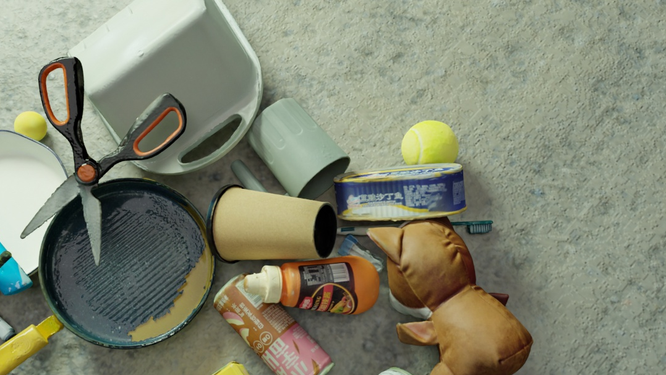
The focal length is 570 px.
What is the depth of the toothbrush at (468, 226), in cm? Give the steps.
Opposite edges: (338, 229), (492, 227)
Real size across the view ≈ 18.5 cm
Size in pixels = √((492 - 338)² + (229 - 227)²) = 154 px
Depth = focal length · real size / size in pixels = 570 · 18.5 / 154 = 68.5 cm
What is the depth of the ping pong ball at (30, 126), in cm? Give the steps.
Opposite edges: (15, 118), (47, 132)
Real size across the view ≈ 4.6 cm
Size in pixels = √((47 - 15)² + (132 - 118)²) = 35 px
Depth = focal length · real size / size in pixels = 570 · 4.6 / 35 = 74.9 cm
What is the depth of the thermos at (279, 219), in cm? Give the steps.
Opposite edges: (205, 221), (336, 221)
Real size across the view ≈ 14.7 cm
Size in pixels = 336 - 205 = 131 px
Depth = focal length · real size / size in pixels = 570 · 14.7 / 131 = 64.0 cm
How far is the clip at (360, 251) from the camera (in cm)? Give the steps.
Opposite edges: (340, 246), (383, 267)
Real size across the view ≈ 5.7 cm
Size in pixels = √((383 - 340)² + (267 - 246)²) = 48 px
Depth = focal length · real size / size in pixels = 570 · 5.7 / 48 = 67.7 cm
